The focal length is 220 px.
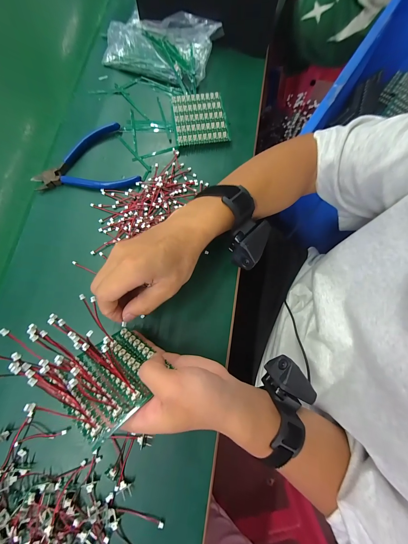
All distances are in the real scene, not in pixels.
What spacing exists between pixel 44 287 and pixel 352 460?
435 millimetres

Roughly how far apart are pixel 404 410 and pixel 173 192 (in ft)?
1.134

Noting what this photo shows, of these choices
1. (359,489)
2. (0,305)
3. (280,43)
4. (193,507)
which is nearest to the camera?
(359,489)

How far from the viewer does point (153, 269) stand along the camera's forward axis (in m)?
0.193

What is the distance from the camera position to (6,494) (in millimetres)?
228

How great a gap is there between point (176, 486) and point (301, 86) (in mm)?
1393

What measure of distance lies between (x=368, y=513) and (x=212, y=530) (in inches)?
15.91

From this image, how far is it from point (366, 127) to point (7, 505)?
54.6 cm

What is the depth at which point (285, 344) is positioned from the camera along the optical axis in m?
0.365

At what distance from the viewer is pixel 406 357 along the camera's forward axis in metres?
0.212

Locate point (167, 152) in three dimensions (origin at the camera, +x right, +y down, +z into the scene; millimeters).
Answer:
(-55, -182, 338)

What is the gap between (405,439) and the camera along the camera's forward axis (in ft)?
0.650

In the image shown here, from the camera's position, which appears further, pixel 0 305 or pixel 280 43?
pixel 280 43

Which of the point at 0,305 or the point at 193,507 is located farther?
the point at 0,305

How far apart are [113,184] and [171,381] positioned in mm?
270

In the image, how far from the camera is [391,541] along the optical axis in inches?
6.95

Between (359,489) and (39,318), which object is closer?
(359,489)

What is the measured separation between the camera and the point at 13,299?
30.5cm

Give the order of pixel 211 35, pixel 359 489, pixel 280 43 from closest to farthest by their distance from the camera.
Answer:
1. pixel 359 489
2. pixel 211 35
3. pixel 280 43

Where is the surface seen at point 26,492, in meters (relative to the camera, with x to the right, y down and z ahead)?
(-0.182, 0.226, 0.229)

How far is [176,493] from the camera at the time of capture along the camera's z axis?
0.239 meters

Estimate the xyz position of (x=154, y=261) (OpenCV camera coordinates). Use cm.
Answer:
(-4.3, -0.9, 19.3)

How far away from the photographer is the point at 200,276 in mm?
305
